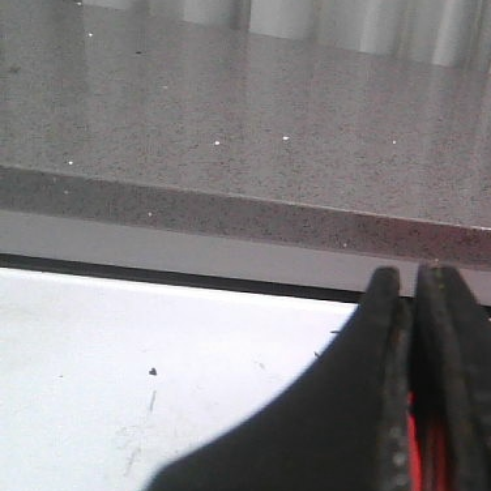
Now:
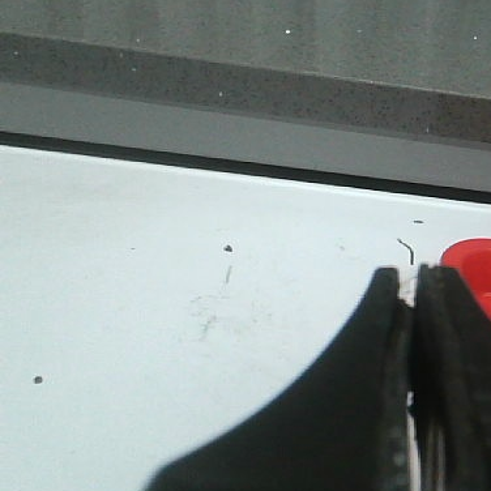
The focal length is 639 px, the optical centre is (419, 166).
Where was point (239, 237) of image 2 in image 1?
[163, 358]
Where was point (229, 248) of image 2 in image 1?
[153, 372]
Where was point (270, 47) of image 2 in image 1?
[199, 164]
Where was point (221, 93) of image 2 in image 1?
[150, 213]
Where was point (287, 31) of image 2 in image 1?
[217, 143]
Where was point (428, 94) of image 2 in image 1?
[346, 214]
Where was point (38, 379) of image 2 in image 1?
out of view
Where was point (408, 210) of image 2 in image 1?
[324, 320]
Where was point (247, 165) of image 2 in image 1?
[174, 275]
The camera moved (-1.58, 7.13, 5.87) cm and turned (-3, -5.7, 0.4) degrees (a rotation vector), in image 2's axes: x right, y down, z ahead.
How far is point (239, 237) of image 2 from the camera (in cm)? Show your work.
In image 1: (163, 358)
Lens distortion: small
Corrected for the turn = (163, 358) rotated by (3, 5.7, -0.4) degrees = (238, 318)
Shift in y = 318 - 237 = 81 px
Pixels from centre = 318 - 166 = 152 px
Depth = (focal length * move down - pixels from centre * move ahead) / shift = (639 * 7.13 - 152 * 5.87) / 81 = (4556.07 - 892.24) / 81 = 3663.83 / 81 = 45.2 cm
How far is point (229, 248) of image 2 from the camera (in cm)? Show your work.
In image 1: (153, 372)
Lens distortion: small
Corrected for the turn = (153, 372) rotated by (3, 5.7, -0.4) degrees = (229, 331)
Shift in y = 331 - 248 = 83 px
Pixels from centre = 331 - 166 = 165 px
Depth = (focal length * move down - pixels from centre * move ahead) / shift = (639 * 7.13 - 165 * 5.87) / 83 = (4556.07 - 968.55) / 83 = 3587.52 / 83 = 43.2 cm
